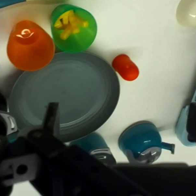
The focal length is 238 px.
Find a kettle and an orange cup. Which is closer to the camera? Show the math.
Kettle: at (142, 142), depth ≈ 63.4 cm
Orange cup: at (30, 49), depth ≈ 45.9 cm
Compare the depths: 45.9 < 63.4
Closer to the camera: orange cup
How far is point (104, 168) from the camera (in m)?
0.086
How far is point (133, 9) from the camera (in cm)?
49.0
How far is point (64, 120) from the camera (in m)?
0.585
